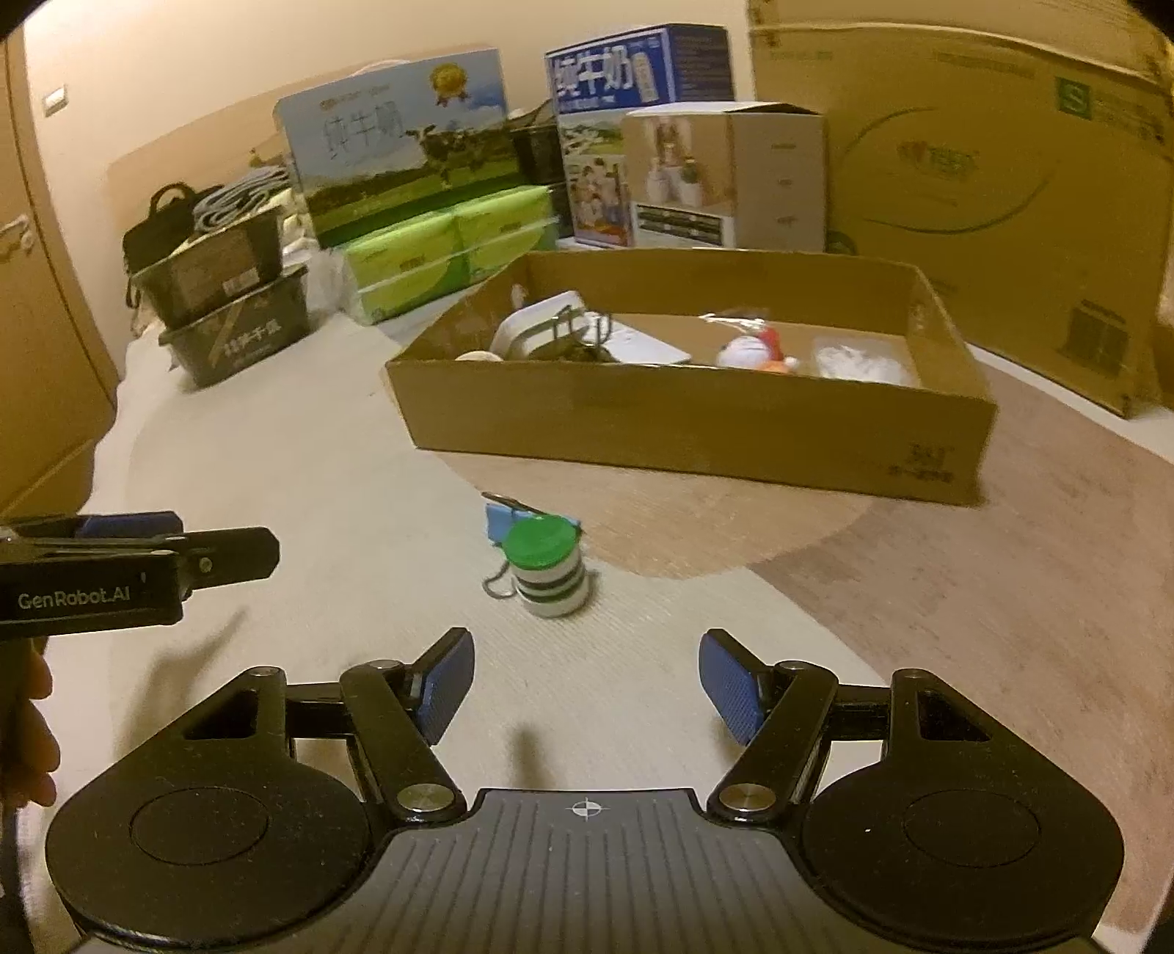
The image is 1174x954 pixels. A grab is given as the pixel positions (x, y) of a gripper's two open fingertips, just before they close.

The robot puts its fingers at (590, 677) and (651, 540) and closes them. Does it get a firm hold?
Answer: No

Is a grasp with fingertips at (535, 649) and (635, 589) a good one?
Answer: No

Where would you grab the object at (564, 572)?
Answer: [[494, 594], [609, 564]]

